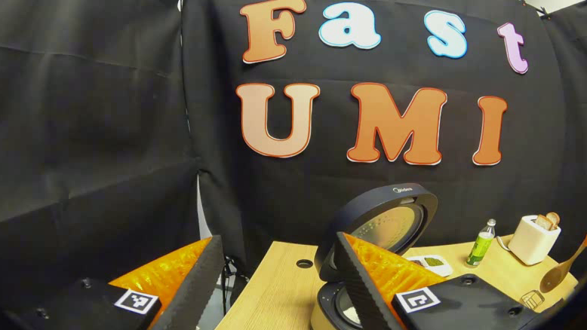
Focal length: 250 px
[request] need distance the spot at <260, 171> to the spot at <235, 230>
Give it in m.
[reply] 0.41
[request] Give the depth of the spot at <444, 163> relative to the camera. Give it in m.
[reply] 0.81
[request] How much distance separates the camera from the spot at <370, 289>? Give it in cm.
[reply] 9
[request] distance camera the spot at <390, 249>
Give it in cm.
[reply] 47
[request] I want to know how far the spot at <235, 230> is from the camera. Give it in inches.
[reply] 45
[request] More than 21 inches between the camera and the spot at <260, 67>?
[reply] Yes
